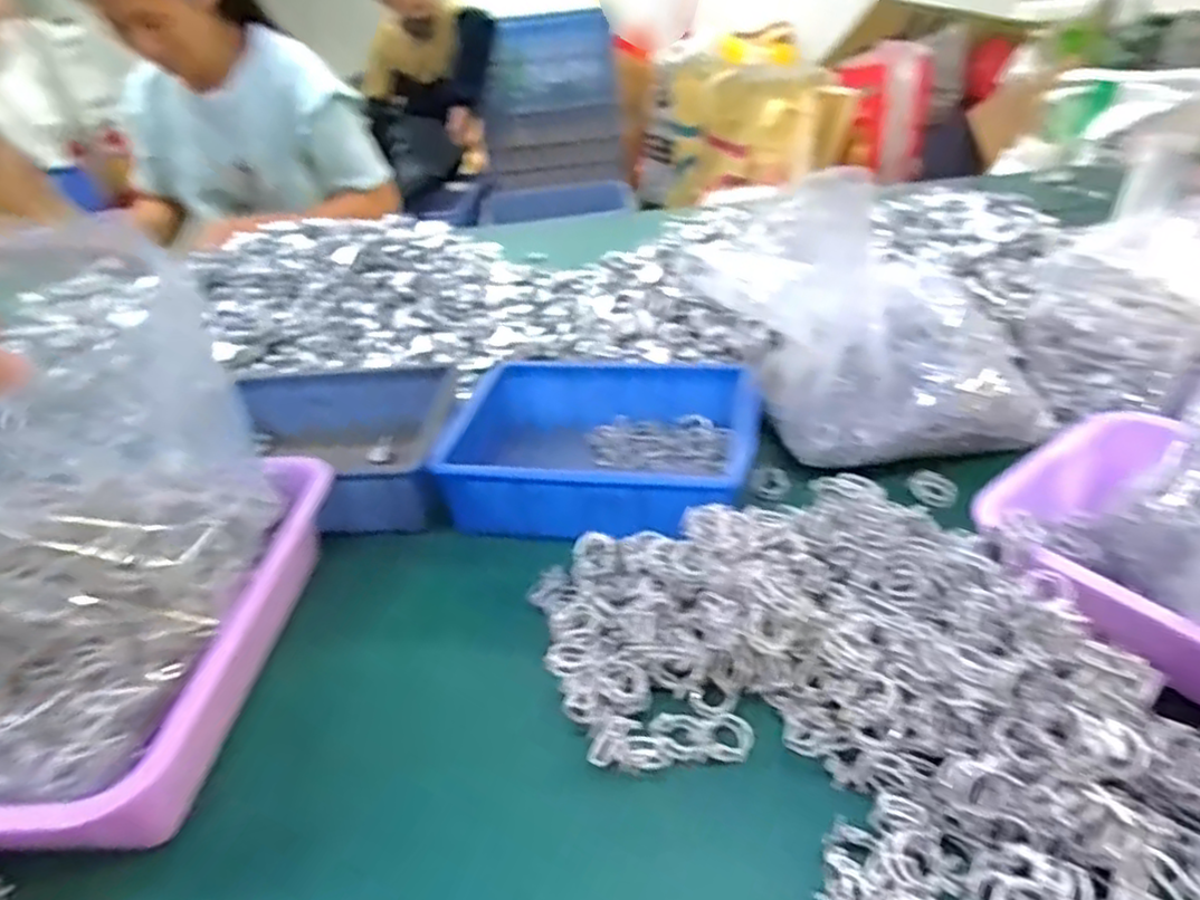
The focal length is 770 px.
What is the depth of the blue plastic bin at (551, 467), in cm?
64.6
